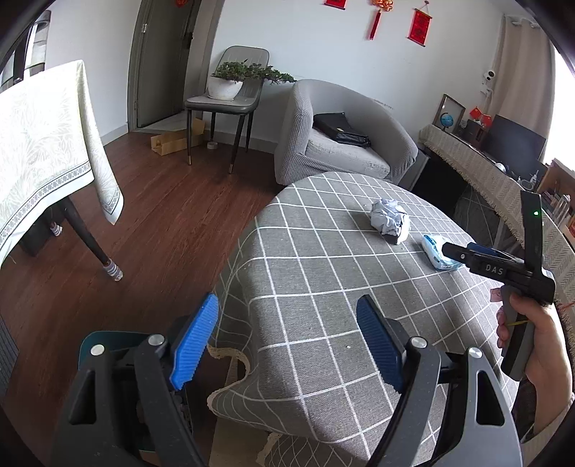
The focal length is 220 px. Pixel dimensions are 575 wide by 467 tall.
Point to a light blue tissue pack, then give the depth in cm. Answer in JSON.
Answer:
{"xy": [436, 253], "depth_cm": 24.9}

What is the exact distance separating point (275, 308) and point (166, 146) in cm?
160.1

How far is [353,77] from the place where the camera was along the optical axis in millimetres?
1195

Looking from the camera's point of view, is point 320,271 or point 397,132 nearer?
point 320,271

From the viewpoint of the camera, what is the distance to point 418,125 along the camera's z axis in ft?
4.35

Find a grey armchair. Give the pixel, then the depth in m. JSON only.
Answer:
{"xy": [341, 151], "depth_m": 1.010}

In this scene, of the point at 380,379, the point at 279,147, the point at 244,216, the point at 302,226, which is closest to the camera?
the point at 380,379

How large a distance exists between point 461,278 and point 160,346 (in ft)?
1.20

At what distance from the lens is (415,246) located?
0.916 ft

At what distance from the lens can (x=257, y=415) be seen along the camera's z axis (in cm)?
14.1

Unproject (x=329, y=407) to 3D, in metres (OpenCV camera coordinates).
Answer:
(0.030, 0.114, 0.115)

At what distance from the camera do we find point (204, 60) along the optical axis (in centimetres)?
119.9

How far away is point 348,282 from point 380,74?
5.382ft

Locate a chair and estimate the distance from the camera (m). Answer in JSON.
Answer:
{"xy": [222, 104], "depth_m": 1.043}

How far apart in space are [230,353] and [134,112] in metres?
2.36

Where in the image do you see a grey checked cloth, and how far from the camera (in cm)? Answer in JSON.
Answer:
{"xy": [316, 273], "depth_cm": 20.2}

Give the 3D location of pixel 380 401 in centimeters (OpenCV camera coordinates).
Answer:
(7.0, 12.3, 12.0)

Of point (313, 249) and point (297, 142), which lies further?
point (297, 142)

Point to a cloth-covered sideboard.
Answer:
[478, 158]

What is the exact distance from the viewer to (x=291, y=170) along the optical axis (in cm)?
106.5

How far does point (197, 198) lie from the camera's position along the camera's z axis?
3.503 ft

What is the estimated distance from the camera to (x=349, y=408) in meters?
0.12

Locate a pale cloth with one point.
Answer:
(46, 144)
